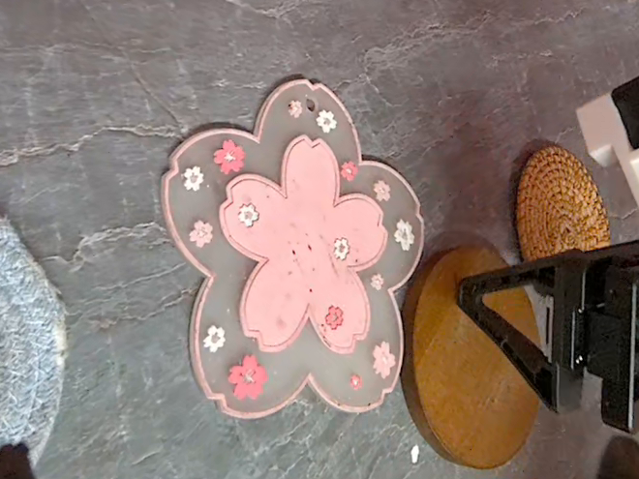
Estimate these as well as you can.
Depth to the surface at (311, 136), please. I need it in cm. No need to be exact. 33 cm.
Can you tell how far the surface at (407, 470) is from the camera? I need it in cm. No need to be exact. 35 cm.
Give me the depth of the surface at (506, 120). I need it in cm. No need to be exact. 44 cm.
Estimate how far the surface at (506, 120) lies from the surface at (407, 470) in the physical scene. I need it in cm. No need to be exact. 22 cm.
For this image, determine the depth of the surface at (347, 350). I need it in cm. No need to be exact. 34 cm.
Would you say the surface at (91, 104) is behind the surface at (290, 21), depth-wise, from the camera's view? No.
From where this photo was taken, how far away is the surface at (559, 344)? I need it in cm. No need to be exact. 31 cm.
